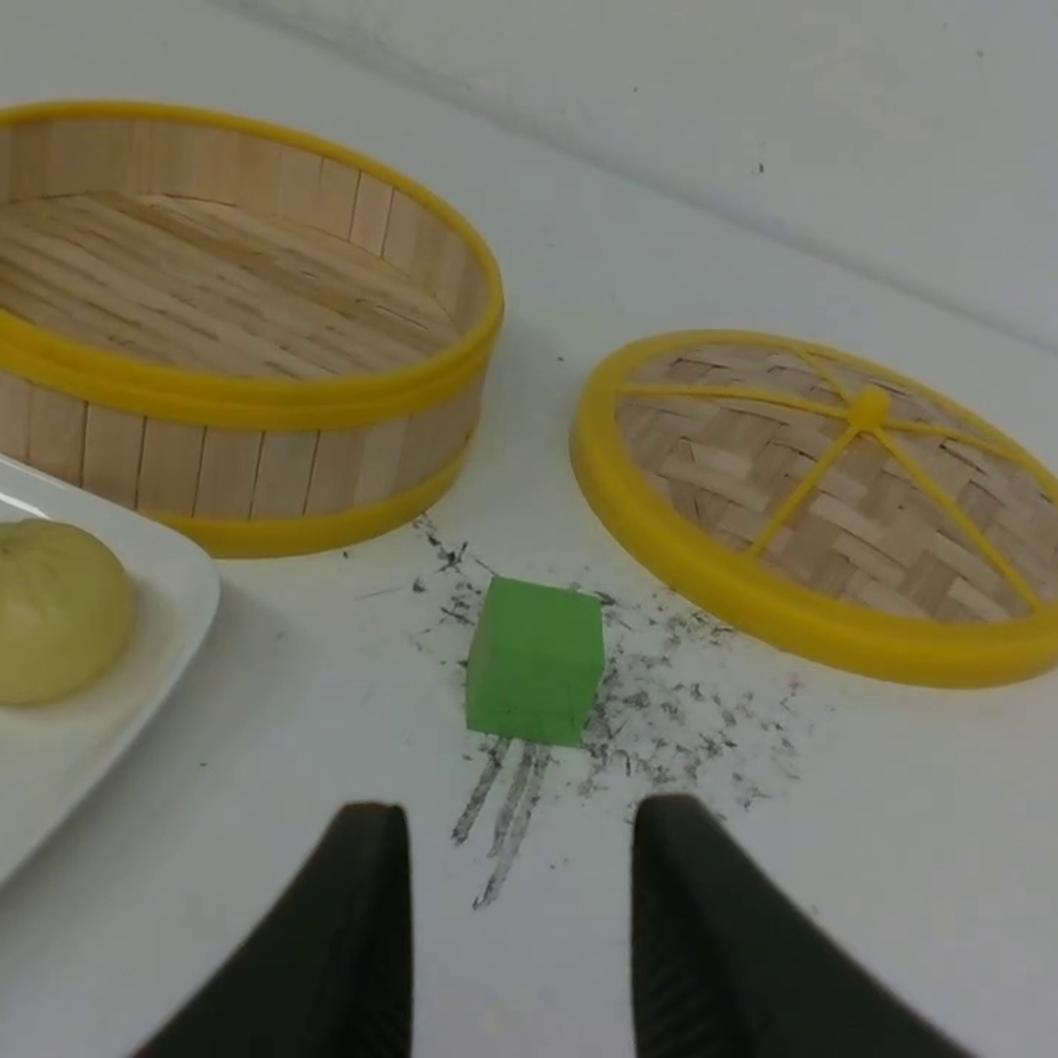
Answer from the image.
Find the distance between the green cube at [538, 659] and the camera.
39 cm
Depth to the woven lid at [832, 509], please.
50 cm
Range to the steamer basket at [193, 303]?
52 cm
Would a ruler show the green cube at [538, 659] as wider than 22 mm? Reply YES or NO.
YES
